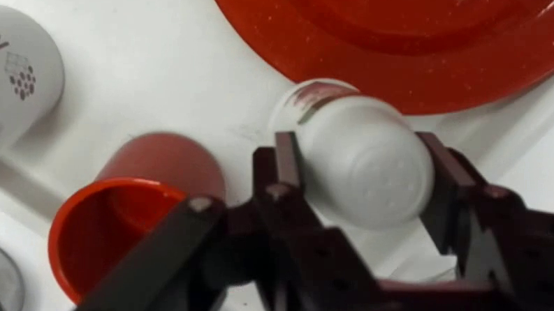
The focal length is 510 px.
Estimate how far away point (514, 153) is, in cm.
31.8
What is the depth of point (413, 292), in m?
0.097
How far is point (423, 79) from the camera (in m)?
0.299
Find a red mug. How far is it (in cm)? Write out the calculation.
Location: (162, 169)
Edge pixels: (49, 260), (205, 149)
Span in the image = sqrt((205 - 49)**2 + (260 - 149)**2) = 191 px
Actual span ~ 10.7 cm
Distance from the camera = focal length * actual span / span in the image = 510 * 10.7 / 191 = 28.6 cm
